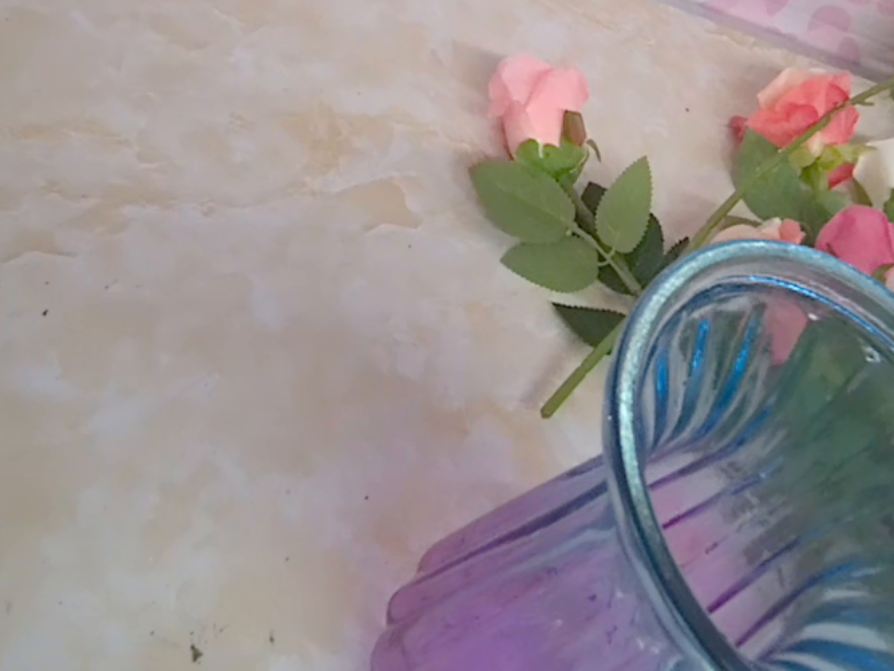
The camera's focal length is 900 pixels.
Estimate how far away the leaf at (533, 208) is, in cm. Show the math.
Physical size ~ 5.5 cm
Opposite edges: (472, 177), (571, 227)
Size in pixels = sqrt((571 - 472)**2 + (227 - 177)**2) = 111 px
Depth = focal length * physical size / size in pixels = 900 * 5.5 / 111 = 44.6 cm
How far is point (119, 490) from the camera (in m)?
0.33
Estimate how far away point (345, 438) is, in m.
0.38
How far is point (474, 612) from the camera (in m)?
0.26
